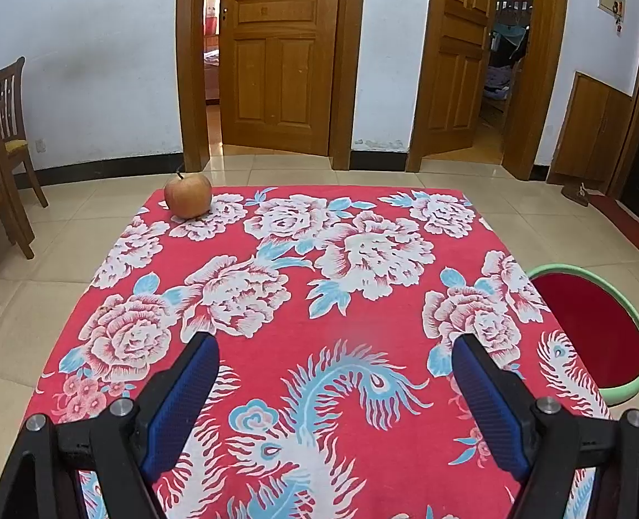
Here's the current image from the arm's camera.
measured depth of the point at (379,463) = 21 centimeters
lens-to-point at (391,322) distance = 33 centimeters
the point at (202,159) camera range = 191 centimeters
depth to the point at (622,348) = 35 centimeters
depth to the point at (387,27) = 146 centimeters
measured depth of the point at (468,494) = 19 centimeters
